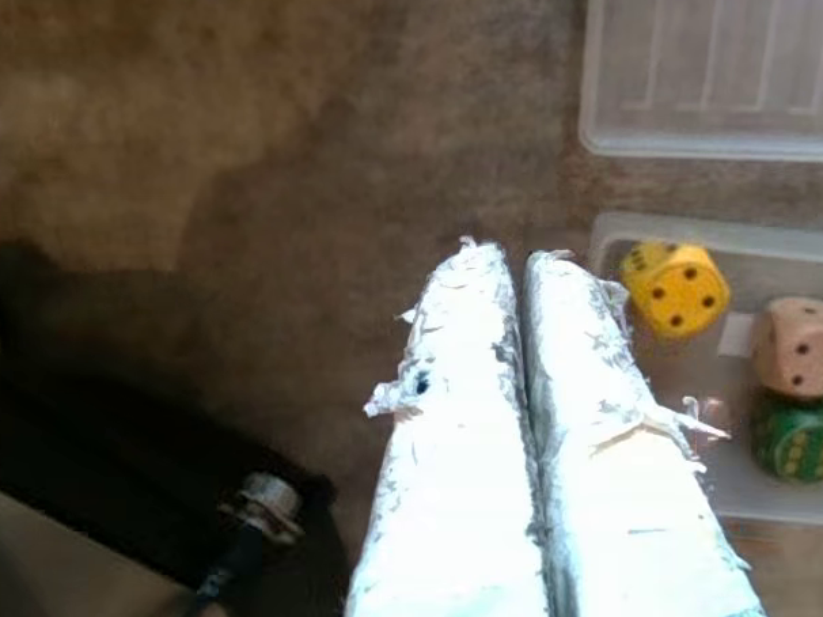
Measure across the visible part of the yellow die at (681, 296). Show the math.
True size ≈ 6.2 cm
Opposite edges: (647, 242), (703, 329)
Size in the image = √((703 - 647)² + (329 - 242)²) = 103 px
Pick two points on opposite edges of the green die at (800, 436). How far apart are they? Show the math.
True size ≈ 5.3 cm
Opposite edges: (800, 481), (801, 402)
Size in the image = √((801 - 800)² + (481 - 402)²) = 79 px
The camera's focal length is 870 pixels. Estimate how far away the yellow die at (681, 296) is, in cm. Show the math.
Depth = focal length × true size / size in the image = 870 × 6.2 / 103 = 52.4 cm
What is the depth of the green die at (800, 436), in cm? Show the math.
Depth = focal length × true size / size in the image = 870 × 5.3 / 79 = 58.4 cm
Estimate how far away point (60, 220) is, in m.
0.57
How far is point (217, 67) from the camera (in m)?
0.53
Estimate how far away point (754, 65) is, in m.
0.52
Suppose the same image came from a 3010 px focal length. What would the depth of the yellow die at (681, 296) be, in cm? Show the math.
Depth = focal length × true size / size in the image = 3010 × 6.2 / 103 = 181.2 cm
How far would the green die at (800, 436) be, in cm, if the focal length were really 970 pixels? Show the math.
Depth = focal length × true size / size in the image = 970 × 5.3 / 79 = 65.1 cm
